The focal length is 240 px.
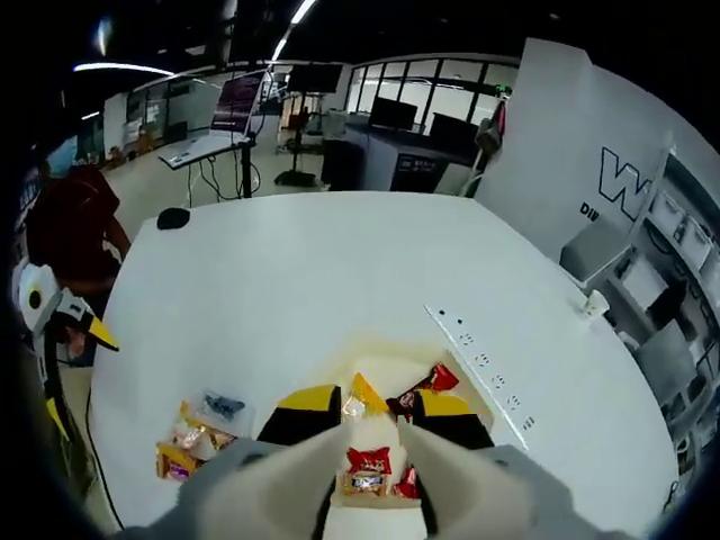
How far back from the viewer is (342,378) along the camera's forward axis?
0.249 metres

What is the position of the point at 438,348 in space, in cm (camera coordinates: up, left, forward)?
(-8.3, -8.1, 28.1)

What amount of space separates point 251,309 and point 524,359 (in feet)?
1.429

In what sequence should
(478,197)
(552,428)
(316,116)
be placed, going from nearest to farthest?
(552,428) < (478,197) < (316,116)

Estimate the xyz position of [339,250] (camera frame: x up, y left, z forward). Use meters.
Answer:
(0.058, 0.064, 0.437)

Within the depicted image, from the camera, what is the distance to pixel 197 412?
0.168 m

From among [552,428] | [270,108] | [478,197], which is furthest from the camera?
[270,108]

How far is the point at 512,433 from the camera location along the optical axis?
225 mm

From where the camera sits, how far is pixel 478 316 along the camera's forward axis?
0.381m

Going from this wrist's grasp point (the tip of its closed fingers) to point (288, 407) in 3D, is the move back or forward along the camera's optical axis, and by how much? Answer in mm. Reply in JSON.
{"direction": "back", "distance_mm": 45}

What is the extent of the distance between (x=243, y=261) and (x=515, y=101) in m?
2.732

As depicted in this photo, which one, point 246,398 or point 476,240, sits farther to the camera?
point 476,240

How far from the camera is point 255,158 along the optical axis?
9.958ft

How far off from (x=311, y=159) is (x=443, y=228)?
10.923 ft

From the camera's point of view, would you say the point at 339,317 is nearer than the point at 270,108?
Yes

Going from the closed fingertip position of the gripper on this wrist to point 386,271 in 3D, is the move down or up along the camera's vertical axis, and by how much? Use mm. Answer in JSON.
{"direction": "up", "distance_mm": 73}

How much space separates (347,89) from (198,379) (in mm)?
5569

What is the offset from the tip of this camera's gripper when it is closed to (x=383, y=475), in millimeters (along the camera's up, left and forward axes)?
(-132, 2, 45)

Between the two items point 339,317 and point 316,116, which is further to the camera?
point 316,116

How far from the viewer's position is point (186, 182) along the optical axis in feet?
6.893

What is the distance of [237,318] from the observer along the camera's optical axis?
0.280 metres

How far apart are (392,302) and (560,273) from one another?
2.120ft

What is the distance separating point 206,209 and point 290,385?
49.2cm

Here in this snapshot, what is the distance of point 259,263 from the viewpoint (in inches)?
14.43

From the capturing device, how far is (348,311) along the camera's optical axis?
335mm

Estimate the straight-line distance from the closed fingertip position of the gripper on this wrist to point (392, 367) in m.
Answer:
0.154

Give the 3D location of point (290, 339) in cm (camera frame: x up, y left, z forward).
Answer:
(-7.3, 10.4, 28.0)
